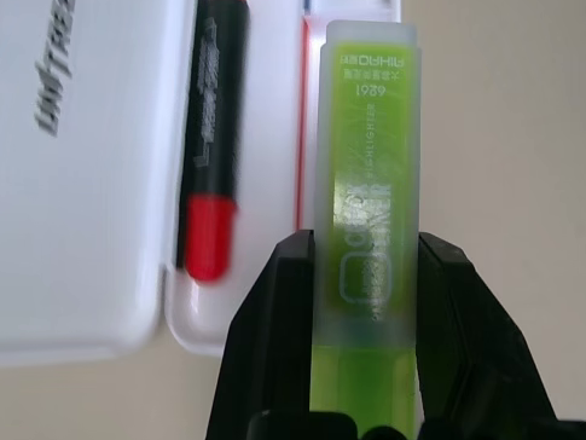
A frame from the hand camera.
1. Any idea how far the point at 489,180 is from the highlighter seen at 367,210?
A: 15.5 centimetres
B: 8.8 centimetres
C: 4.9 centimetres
B
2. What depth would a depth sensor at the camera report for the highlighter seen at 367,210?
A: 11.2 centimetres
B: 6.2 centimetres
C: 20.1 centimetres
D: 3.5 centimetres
A
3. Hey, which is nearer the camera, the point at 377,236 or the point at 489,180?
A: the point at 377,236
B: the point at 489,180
A
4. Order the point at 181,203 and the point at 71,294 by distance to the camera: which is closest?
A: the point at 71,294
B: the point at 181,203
A
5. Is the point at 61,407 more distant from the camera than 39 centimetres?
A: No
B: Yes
A
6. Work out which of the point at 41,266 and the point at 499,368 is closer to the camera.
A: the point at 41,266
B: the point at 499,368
B
